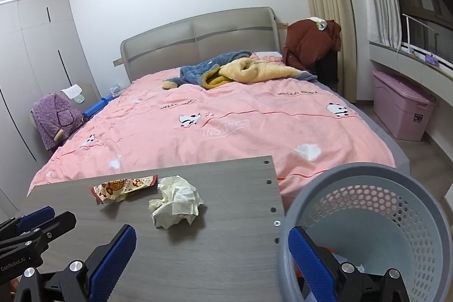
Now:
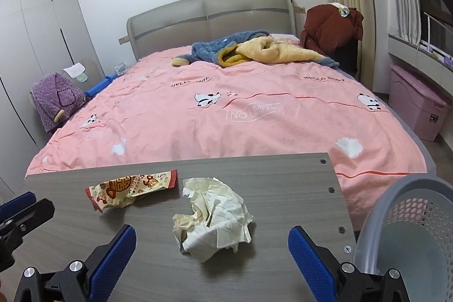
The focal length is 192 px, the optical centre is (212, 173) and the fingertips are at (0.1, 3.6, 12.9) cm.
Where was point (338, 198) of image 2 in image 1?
[274, 187]
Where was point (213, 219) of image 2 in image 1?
[173, 200]
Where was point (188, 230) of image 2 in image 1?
[158, 207]
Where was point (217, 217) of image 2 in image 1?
[176, 198]
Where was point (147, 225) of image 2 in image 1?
[134, 212]
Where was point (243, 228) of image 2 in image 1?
[192, 205]
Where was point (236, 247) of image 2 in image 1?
[190, 220]
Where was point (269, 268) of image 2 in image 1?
[213, 235]
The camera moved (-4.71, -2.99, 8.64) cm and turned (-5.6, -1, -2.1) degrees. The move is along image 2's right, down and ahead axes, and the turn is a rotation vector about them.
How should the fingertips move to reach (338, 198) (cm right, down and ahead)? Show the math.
Match in image 1: (274, 187)
Lens distortion: too large to triangulate
Estimated depth ≈ 17.8 cm
Right of the camera ≈ 14.0 cm
Down from the camera ≈ 2.8 cm
Offset = (right, down, depth) − fingertips = (14.0, 2.8, 17.8) − (0.1, 3.6, 12.9) = (13.9, -0.8, 4.9) cm
Would the fingertips close on that exact spot? no
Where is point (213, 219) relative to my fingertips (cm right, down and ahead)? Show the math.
Match in image 1: (173, 200)
Lens distortion: small
Corrected for the turn = (173, 200) rotated by (5.6, 1, 2.1) degrees = (176, 180)
Parallax in y = 180 − 219 = -39 px
Pixels from centre = 180 − 173 = 7 px
Depth = (focal length × move down − pixels from centre × move ahead) ÷ parallax = (192 × (-2.99) − 7 × 8.64) ÷ (-39) = (-574.08 − 60.48) ÷ (-39) = -634.56 ÷ (-39) = 16.3 cm
Right of the camera = (x − centre x) × depth ÷ focal length = (213 − 212) × 16.3 ÷ 192 = 0.1 cm
Down from the camera = (y − centre y) × depth ÷ focal length = (219 − 173) × 16.3 ÷ 192 = 3.9 cm
Offset = (right, down, depth) − fingertips = (0.1, 3.9, 16.3) − (0.1, 3.6, 12.9) = (0.0, 0.3, 3.4) cm
Would the fingertips close on that exact spot? no
